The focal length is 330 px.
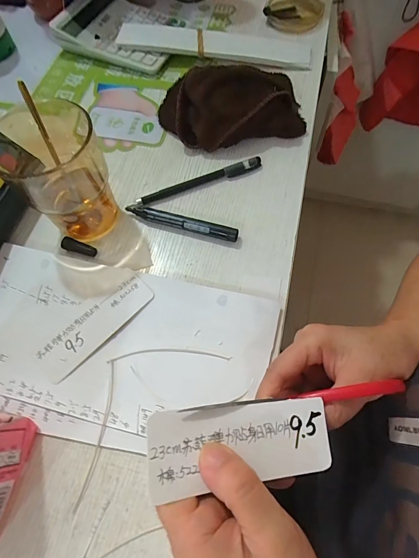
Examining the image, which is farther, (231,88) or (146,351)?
(231,88)

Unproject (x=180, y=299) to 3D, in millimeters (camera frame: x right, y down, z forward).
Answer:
(-26, 19, 304)

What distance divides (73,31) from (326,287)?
1.018m

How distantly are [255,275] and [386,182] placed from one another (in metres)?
1.018

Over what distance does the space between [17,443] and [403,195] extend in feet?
4.300

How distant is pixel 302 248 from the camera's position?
48.86 inches

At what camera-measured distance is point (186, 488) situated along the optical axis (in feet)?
0.551

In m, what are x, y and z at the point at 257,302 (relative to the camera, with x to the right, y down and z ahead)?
(0.043, 0.021, 0.298)

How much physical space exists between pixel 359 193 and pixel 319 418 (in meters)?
1.136

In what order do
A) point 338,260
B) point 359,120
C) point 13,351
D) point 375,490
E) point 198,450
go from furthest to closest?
point 338,260
point 359,120
point 13,351
point 375,490
point 198,450

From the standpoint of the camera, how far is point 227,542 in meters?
0.153

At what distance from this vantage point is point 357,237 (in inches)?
48.62

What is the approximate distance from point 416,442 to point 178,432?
0.165 m

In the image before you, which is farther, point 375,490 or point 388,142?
point 388,142

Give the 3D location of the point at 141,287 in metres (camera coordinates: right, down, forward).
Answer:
(-0.063, 0.008, 0.310)

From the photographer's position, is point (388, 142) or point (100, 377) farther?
point (388, 142)

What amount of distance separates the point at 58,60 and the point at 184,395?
1.614 ft

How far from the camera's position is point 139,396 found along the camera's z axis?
0.272 m

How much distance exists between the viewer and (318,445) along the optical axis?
19.5 centimetres

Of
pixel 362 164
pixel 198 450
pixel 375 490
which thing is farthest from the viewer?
pixel 362 164

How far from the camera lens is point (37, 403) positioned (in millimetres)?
274

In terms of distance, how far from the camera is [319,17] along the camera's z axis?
0.493m

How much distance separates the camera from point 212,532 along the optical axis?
155 mm
